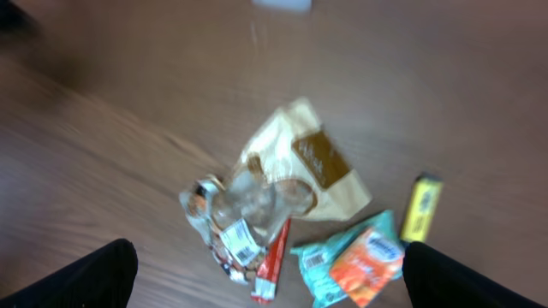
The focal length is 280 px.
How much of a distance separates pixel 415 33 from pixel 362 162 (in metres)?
0.184

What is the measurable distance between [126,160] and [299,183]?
0.257 metres

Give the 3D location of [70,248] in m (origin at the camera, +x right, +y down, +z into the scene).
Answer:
(-0.297, 0.142, 0.407)

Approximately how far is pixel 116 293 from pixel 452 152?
386 millimetres

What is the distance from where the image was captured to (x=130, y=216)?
1.306ft

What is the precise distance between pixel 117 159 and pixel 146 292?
0.194 meters

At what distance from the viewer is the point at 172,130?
398mm

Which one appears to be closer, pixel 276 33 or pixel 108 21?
pixel 276 33

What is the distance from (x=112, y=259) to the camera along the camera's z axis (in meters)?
0.081

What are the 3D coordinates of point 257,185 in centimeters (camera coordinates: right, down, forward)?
(-1.8, 4.1, 35.0)

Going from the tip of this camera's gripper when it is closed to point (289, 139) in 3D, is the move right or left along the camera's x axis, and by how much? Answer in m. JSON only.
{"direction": "right", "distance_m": 0.023}

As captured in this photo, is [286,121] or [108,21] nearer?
[286,121]

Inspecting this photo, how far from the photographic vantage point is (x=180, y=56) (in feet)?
1.322

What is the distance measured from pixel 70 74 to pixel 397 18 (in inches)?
19.10

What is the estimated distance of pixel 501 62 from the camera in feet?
1.143

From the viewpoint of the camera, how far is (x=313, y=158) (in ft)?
1.105

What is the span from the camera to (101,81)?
41.6 centimetres

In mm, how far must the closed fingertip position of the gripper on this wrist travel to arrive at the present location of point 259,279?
297

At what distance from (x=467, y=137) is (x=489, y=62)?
10.0cm

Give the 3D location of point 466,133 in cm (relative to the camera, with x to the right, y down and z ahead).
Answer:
(24.7, -2.4, 34.8)

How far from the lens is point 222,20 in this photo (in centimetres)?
39.8

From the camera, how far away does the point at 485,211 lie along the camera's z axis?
13.40 inches

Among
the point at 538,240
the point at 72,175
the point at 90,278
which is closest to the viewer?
the point at 90,278

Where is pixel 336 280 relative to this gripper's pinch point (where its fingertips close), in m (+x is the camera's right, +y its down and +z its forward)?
(0.075, 0.110, 0.219)

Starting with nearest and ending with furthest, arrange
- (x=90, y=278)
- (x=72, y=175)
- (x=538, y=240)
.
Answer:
(x=90, y=278) < (x=538, y=240) < (x=72, y=175)

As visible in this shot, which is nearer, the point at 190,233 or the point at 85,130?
the point at 190,233

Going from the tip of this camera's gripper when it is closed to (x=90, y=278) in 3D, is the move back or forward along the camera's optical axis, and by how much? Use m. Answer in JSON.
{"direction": "back", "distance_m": 0.023}
